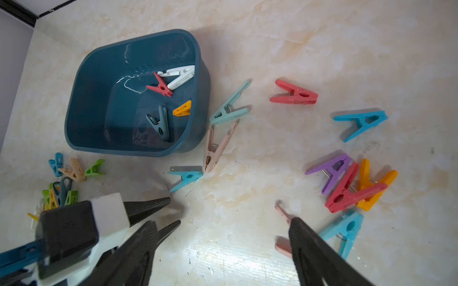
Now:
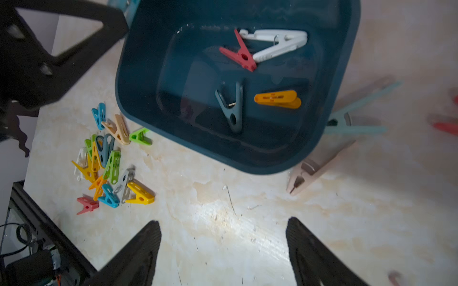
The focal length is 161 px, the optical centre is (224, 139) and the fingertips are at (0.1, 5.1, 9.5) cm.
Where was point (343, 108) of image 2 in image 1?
[223, 104]
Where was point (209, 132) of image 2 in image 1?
[148, 147]
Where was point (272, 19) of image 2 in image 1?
[176, 62]
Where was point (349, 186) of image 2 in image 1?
[241, 153]
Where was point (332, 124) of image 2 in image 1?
[219, 116]
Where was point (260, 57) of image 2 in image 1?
[172, 86]
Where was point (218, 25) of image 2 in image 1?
[144, 72]
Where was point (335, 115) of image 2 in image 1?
[219, 109]
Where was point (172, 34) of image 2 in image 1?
[112, 85]
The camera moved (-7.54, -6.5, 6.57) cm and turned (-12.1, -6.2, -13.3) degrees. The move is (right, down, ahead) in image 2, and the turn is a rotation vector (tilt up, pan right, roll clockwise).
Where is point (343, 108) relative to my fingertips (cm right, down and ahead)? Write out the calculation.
In image 1: (223, 104)
Lens distortion: small
With the camera's turn undone = (223, 104) rotated by (12.1, 6.2, 13.3) degrees = (254, 69)
Disparity in x = 254 - 343 = -89 px
Pixels from centre = 254 - 224 = 30 px
Depth = (focal length * move right - pixels from centre * move ahead) / disparity = (161 * (-7.54) - 30 * 6.57) / (-89) = (-1213.94 - 197.1) / (-89) = -1411.04 / (-89) = 15.9 cm
Right of the camera ≈ 11.9 cm
Down from the camera ≈ -2.9 cm
From the fingertips = (right, down, depth) - fingertips = (11.9, -2.9, 15.9) - (0.1, 5.1, 9.5) = (11.8, -8.0, 6.4) cm
Between the fingers? no
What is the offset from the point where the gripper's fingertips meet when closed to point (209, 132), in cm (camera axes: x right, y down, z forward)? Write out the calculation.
In image 1: (148, 147)
Lens distortion: small
With the camera's turn undone = (148, 147) rotated by (12.1, 6.2, 13.3) degrees = (171, 98)
Disparity in x = 171 - 209 = -38 px
Pixels from centre = 171 - 224 = -53 px
Depth = (focal length * move right - pixels from centre * move ahead) / disparity = (161 * (-7.54) - (-53) * 6.57) / (-38) = (-1213.94 - (-348.21)) / (-38) = -865.73 / (-38) = 22.8 cm
Right of the camera = (x - centre x) * depth / focal length = (209 - 224) * 22.8 / 161 = -2.1 cm
Down from the camera = (y - centre y) * depth / focal length = (132 - 139) * 22.8 / 161 = -1.0 cm
From the fingertips = (right, down, depth) - fingertips = (-2.1, -1.0, 22.8) - (0.1, 5.1, 9.5) = (-2.2, -6.1, 13.3) cm
Between the fingers? no
